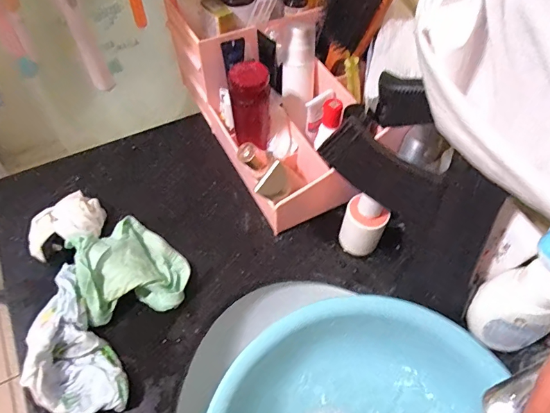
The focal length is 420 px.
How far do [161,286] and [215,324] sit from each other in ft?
0.26

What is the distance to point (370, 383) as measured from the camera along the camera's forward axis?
0.55 metres

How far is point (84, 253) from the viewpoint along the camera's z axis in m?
0.47

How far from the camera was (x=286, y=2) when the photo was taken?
22.62 inches

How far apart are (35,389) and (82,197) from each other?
0.23 metres

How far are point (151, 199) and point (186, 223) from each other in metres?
0.07

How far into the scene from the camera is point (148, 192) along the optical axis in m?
0.60

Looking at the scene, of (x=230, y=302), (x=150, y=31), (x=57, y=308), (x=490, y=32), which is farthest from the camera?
(x=150, y=31)

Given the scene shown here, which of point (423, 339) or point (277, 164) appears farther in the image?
point (423, 339)

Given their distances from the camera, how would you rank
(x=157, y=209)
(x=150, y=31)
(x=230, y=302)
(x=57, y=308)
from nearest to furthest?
(x=57, y=308) → (x=230, y=302) → (x=157, y=209) → (x=150, y=31)

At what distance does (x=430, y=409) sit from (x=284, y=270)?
24.6cm

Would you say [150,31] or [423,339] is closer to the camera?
[423,339]

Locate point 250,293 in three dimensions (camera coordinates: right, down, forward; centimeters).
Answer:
(-3.1, 10.8, 52.4)

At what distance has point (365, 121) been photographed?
1.551 ft

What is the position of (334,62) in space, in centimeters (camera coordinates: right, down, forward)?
(8.1, -19.6, 56.4)

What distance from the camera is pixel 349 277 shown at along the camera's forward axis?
0.53 meters

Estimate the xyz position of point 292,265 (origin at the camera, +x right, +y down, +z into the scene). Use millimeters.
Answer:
(22, 76, 542)

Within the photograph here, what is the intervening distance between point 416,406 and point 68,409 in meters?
0.40

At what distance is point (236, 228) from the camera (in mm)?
567

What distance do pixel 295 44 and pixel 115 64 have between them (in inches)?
48.02

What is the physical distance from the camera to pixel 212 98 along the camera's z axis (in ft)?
1.98

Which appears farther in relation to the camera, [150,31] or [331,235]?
[150,31]

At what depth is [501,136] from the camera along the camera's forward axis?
32.9 cm
